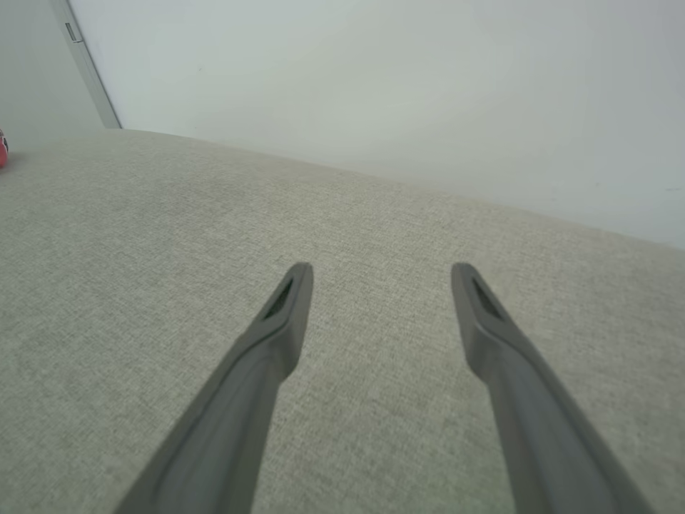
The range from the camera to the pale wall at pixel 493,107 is 38.2 centimeters.
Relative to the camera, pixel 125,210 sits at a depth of 27.1 centimeters.
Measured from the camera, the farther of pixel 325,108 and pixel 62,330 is pixel 325,108.
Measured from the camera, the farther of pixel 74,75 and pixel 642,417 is pixel 74,75.
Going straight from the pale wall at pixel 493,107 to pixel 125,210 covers 37.7 centimeters.
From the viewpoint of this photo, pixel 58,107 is 75.3 centimeters away.
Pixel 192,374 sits 15.2 centimeters from the camera.
